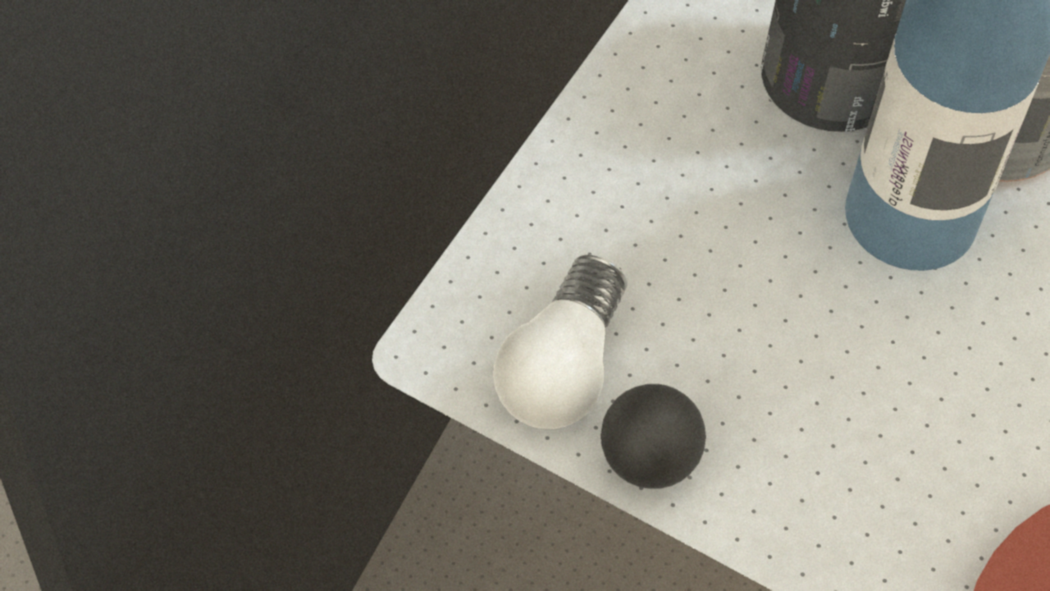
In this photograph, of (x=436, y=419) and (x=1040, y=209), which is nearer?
(x=1040, y=209)

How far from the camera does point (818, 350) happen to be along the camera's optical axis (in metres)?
0.91

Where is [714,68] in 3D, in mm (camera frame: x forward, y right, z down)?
(985, 89, -106)

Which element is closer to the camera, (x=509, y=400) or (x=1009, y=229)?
(x=509, y=400)

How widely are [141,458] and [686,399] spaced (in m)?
0.28

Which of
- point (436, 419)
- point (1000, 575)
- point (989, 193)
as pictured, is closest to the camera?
point (1000, 575)

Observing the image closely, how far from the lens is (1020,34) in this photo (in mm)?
803

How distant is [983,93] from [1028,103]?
1.37 inches

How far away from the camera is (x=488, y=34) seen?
1.24 m

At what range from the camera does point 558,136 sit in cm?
96.0

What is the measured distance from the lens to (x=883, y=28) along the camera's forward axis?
0.90 metres

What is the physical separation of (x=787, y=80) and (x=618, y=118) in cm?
7.9

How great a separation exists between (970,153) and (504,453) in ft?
2.46

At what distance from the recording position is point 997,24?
0.80 meters

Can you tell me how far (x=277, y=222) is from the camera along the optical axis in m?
1.02

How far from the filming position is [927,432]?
2.910ft

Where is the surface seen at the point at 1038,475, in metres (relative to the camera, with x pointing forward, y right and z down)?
(0.878, 0.214, 0.075)
